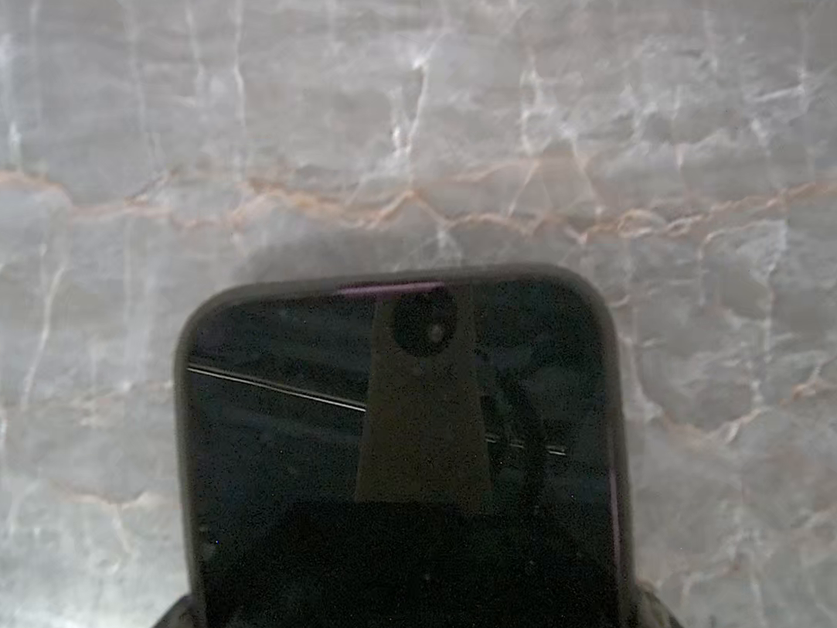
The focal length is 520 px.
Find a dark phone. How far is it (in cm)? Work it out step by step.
Location: (403, 447)
Opposite edges: (189, 560), (627, 532)
Span in the image = √((627 − 189)² + (560 − 532)²) = 439 px
Physical span ≈ 7.2 cm
Depth = focal length × physical span ÷ span in the image = 520 × 7.2 ÷ 439 = 8.5 cm
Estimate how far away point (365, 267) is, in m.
0.098
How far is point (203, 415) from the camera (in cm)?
8.7
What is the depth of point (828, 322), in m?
0.098
